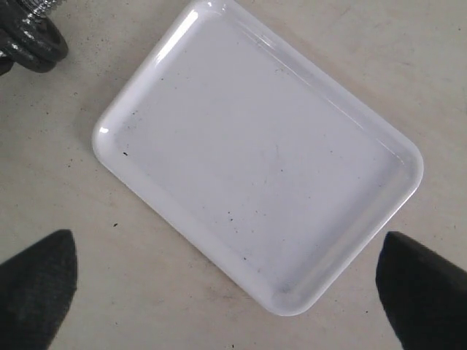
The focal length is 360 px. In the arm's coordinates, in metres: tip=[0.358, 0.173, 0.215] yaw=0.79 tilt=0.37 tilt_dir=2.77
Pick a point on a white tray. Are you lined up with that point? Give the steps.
White tray: at (268, 165)
Going straight down, the gripper lands at: (263, 192)
Offset right in the image ≈ 0.004 m
Offset up in the image ≈ 0.023 m
Image right, in the arm's axes = (cos(yaw), sin(yaw)) = (cos(0.79), sin(0.79)) = (0.704, 0.710)
Image up, in the arm's axes = (-sin(yaw), cos(yaw)) = (-0.710, 0.704)
Move = offset right * image right + offset up * image up = 0.004 * (0.704, 0.710) + 0.023 * (-0.710, 0.704) = (-0.014, 0.019) m
Goal = tip + move = (0.358, 0.173) + (-0.014, 0.019) = (0.344, 0.192) m
Length of the move = sqrt((-0.014)^2 + 0.019^2) = 0.024 m
Lined up (within 0.02 m)? 0.024 >= 0.02, so no
